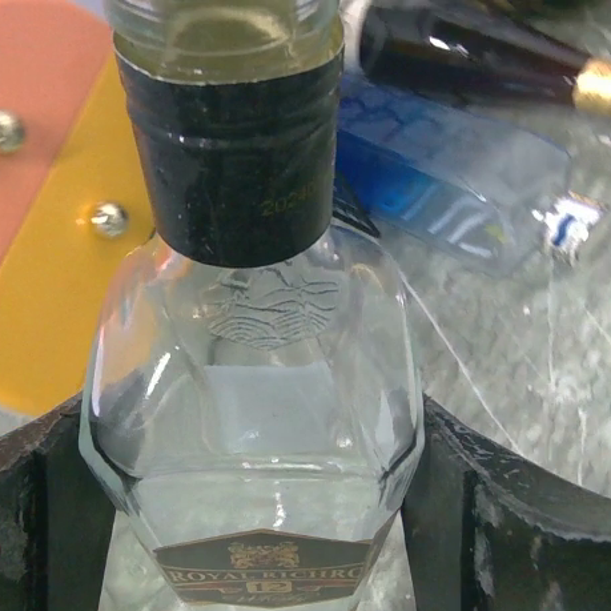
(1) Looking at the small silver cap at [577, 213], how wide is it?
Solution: 0.025 m
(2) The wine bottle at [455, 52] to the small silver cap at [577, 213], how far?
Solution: 0.164 m
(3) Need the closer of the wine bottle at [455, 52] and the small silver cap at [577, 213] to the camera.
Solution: the small silver cap
